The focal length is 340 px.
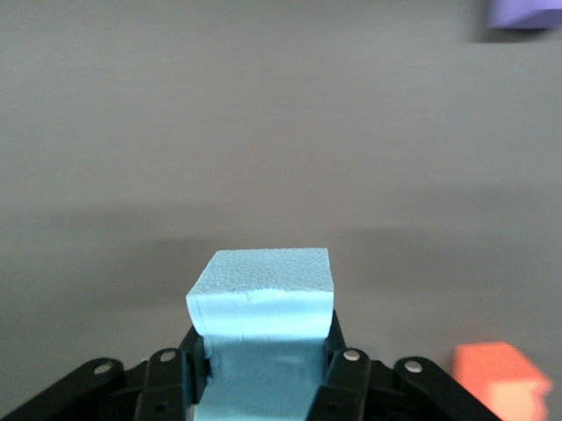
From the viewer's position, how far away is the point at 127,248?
0.364 m

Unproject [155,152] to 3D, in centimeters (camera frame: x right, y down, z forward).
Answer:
(-12.7, -6.0, 33.9)

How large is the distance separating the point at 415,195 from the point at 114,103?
317 millimetres

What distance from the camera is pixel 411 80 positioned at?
1.080ft

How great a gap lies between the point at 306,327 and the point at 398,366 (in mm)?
35

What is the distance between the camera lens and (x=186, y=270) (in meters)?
0.372

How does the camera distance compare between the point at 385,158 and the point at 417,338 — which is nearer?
the point at 385,158

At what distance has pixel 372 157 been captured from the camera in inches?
13.68

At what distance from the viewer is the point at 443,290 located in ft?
1.278

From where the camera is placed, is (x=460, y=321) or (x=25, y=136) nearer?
(x=25, y=136)

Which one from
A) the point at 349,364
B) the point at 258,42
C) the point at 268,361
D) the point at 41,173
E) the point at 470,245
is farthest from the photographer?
the point at 470,245

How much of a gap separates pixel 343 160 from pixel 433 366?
0.261 m

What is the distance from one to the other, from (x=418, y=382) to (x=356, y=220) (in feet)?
0.888

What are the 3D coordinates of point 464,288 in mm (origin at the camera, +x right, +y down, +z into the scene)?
(209, 89, 390)

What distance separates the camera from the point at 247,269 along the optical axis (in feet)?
0.485

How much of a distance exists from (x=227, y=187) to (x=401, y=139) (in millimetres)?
184

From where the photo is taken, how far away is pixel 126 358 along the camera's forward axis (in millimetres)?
398

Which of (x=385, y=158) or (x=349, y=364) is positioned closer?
(x=349, y=364)

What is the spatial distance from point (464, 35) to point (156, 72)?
0.966 ft

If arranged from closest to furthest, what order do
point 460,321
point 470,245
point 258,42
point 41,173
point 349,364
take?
point 349,364, point 258,42, point 41,173, point 470,245, point 460,321

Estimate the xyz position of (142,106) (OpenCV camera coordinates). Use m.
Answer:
(-0.136, -0.102, 0.327)

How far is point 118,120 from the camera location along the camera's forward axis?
1.081 ft

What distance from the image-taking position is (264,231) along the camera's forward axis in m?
0.364
